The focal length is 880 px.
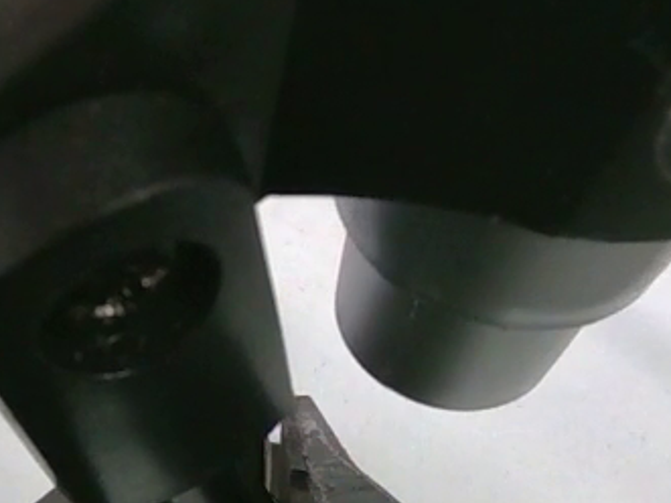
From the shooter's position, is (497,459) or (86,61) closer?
(86,61)

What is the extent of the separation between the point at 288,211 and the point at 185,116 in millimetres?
276

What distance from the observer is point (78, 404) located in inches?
2.60

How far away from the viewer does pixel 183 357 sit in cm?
6.8

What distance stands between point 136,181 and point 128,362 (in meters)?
0.016

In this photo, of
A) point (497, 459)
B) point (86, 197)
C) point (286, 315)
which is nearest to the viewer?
point (86, 197)

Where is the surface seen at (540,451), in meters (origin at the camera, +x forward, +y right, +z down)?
(0.294, 0.067, 0.066)

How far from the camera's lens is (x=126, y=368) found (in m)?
0.066

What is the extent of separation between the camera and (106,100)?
0.197 ft

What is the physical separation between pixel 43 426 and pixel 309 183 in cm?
2.9

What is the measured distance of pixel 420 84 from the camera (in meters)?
0.066

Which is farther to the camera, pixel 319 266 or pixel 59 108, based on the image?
pixel 319 266

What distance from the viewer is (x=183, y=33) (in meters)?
0.060

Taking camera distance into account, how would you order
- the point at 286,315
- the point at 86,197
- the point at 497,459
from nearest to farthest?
the point at 86,197 → the point at 497,459 → the point at 286,315

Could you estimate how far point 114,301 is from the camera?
0.065 m

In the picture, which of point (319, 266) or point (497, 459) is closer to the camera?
point (497, 459)

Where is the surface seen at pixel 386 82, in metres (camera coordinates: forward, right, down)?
(0.066, 0.003, -0.012)

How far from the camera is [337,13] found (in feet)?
0.207

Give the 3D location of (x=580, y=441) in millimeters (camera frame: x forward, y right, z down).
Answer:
(297, 80, 63)

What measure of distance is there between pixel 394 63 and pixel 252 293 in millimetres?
20

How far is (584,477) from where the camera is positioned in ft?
0.952

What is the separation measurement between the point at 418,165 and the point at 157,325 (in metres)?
0.024
